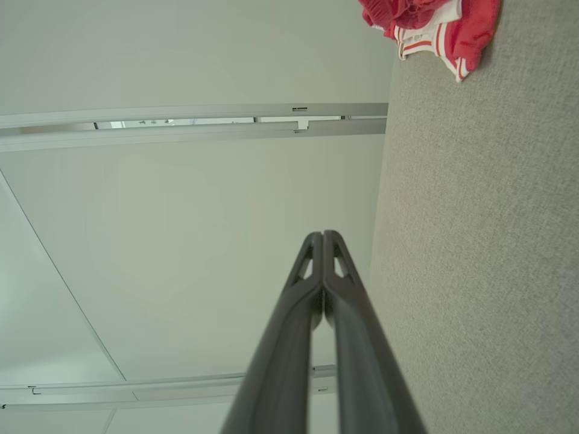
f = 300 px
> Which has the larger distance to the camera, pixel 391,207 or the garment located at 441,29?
Pixel 391,207, it's more distant.
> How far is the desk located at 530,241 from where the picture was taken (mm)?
About 156 millimetres.
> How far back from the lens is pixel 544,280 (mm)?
Close to 149 millimetres.
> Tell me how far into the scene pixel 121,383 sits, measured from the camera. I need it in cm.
Approximately 116.5 centimetres.
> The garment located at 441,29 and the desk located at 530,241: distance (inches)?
The distance is about 6.4 inches.
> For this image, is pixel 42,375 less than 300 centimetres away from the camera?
yes
